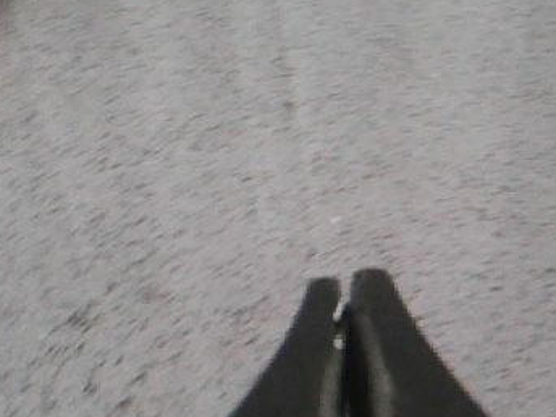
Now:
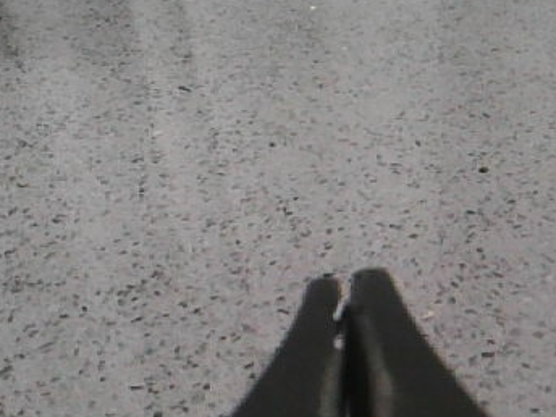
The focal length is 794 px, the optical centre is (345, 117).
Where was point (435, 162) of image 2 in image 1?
[519, 212]
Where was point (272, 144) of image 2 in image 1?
[368, 176]
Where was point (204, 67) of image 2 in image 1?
[307, 83]
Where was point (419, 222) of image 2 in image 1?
[501, 275]
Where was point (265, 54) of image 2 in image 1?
[363, 74]
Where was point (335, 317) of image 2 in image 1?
on the gripper
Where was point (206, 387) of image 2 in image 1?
out of view
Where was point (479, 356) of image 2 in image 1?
out of view
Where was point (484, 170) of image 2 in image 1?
out of view
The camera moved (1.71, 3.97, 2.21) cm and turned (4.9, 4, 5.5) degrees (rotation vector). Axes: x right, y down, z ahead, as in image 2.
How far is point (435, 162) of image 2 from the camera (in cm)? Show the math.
In image 1: (519, 212)
Lens distortion: small
With the camera's turn undone = (519, 212) rotated by (-4.9, -4, -5.5) degrees = (475, 265)
Disparity in y = 265 − 162 = 103 px
Pixels from centre = 265 − 117 = 148 px
Depth = (focal length × move down − pixels from centre × move ahead) / disparity = (794 × 3.97 − 148 × 2.21) / 103 = (3152.18 − 327.08) / 103 = 2825.1 / 103 = 27.4 cm
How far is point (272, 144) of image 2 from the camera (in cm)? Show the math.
In image 1: (368, 176)
Lens distortion: small
With the camera's turn undone = (368, 176) rotated by (-4.9, -4, -5.5) degrees = (321, 245)
Disparity in y = 245 − 144 = 101 px
Pixels from centre = 245 − 117 = 128 px
Depth = (focal length × move down − pixels from centre × move ahead) / disparity = (794 × 3.97 − 128 × 2.21) / 101 = (3152.18 − 282.88) / 101 = 2869.3 / 101 = 28.4 cm
